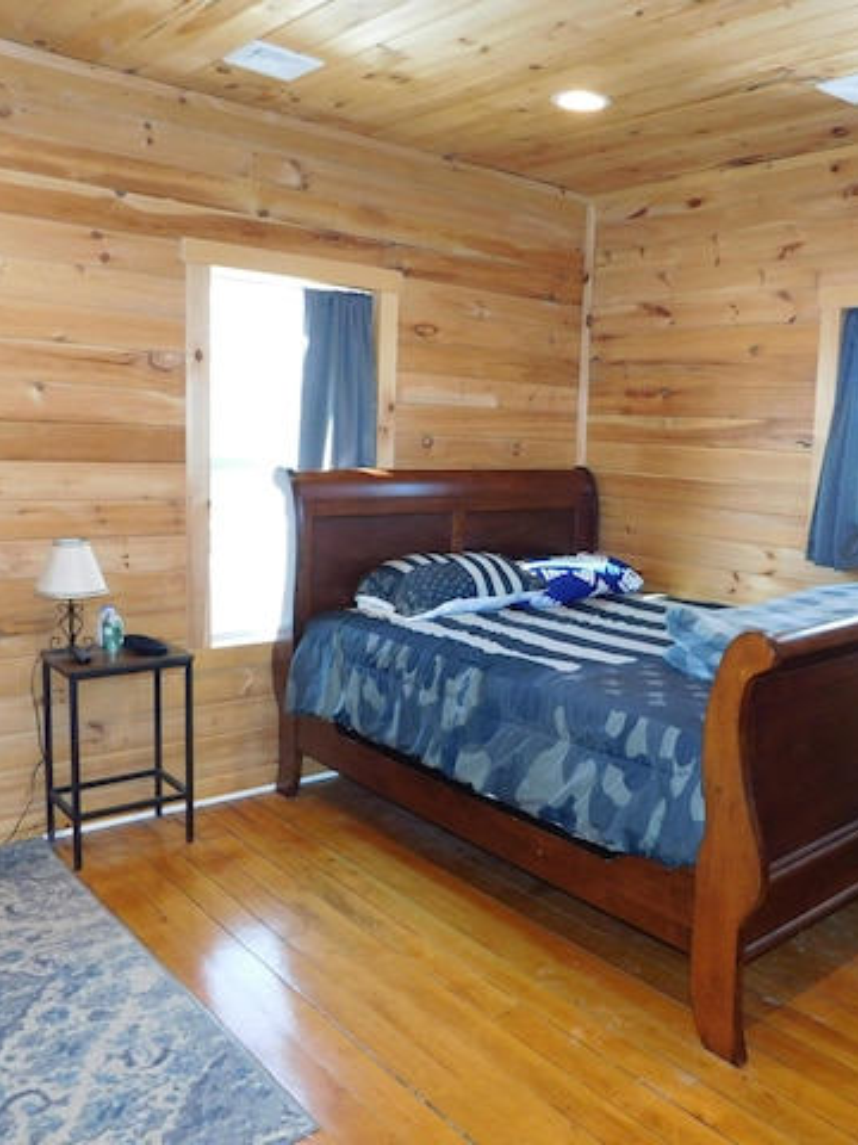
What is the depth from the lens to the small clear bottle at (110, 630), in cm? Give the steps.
Opposite edges: (111, 603), (111, 657)
Real size parallel to the image plane ≈ 17.2 cm
Size in the image = 657 - 603 = 54 px
Focal length ≈ 1060 px
Distance from the camera = focal length * real size / size in the image = 1060 * 17.2 / 54 = 337.6 cm
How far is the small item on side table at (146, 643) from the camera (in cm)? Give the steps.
Opposite edges: (122, 645), (168, 645)
Real size parallel to the image plane ≈ 15.1 cm
Size in the image = 168 - 122 = 46 px
Distance from the camera = focal length * real size / size in the image = 1060 * 15.1 / 46 = 348.0 cm
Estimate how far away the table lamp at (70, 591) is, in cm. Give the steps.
Opposite edges: (81, 538), (70, 652)
Real size parallel to the image plane ≈ 35.0 cm
Size in the image = sqrt((81 - 70)^2 + (652 - 538)^2) = 115 px
Distance from the camera = focal length * real size / size in the image = 1060 * 35.0 / 115 = 322.6 cm
